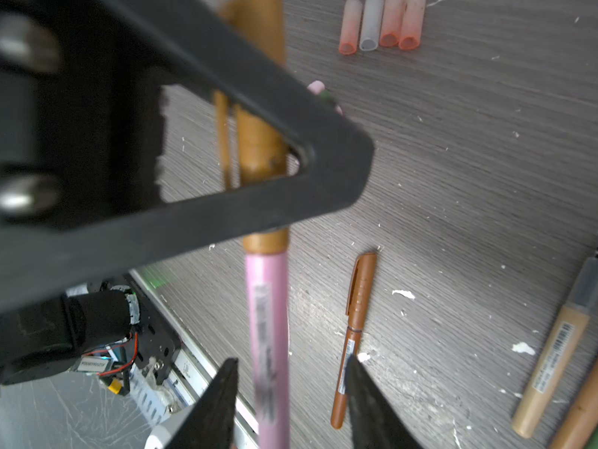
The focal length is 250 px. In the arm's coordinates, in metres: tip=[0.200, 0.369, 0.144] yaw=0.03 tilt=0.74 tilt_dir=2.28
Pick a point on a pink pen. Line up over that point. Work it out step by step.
Pink pen: pixel (266, 311)
Spot straight below the gripper: (291, 370)
Offset right in the picture ≈ 0.010 m (measured parallel to the ground, though from here the point appears left of the landing spot)
Offset up in the picture ≈ 0.028 m
Picture right, in the arm's axes = (cos(yaw), sin(yaw)) = (cos(0.03), sin(0.03)) = (1.000, 0.030)
Picture up, in the arm's axes = (-sin(yaw), cos(yaw)) = (-0.030, 1.000)
Move = offset right × picture right + offset up × picture up = 0.010 × (1.000, 0.030) + 0.028 × (-0.030, 1.000) = (0.009, 0.028) m
Target = tip + move = (0.200, 0.369) + (0.009, 0.028) = (0.209, 0.397) m
Length of the move = √(0.009² + 0.028²) = 0.029 m
Lined up before moving (within 0.02 m)? 0.029 ≥ 0.02, so no
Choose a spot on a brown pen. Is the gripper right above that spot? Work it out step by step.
Brown pen: pixel (354, 338)
Spot straight below the gripper: (291, 370)
Offset right in the picture ≈ -0.009 m (measured parallel to the ground, though from here the point appears right of the landing spot)
Offset up in the picture ≈ -0.023 m (measured parallel to the ground, though from here the point appears above the landing spot)
Picture right, in the arm's axes = (cos(yaw), sin(yaw)) = (cos(0.03), sin(0.03)) = (1.000, 0.030)
Picture up, in the arm's axes = (-sin(yaw), cos(yaw)) = (-0.030, 1.000)
Move = offset right × picture right + offset up × picture up = -0.009 × (1.000, 0.030) + (-0.023) × (-0.030, 1.000) = (-0.008, -0.023) m
Target = tip + move = (0.200, 0.369) + (-0.008, -0.023) = (0.192, 0.346) m
Length of the move = √((-0.008)² + (-0.023)²) = 0.024 m
Lined up (within 0.02 m)? 0.024 ≥ 0.02, so no
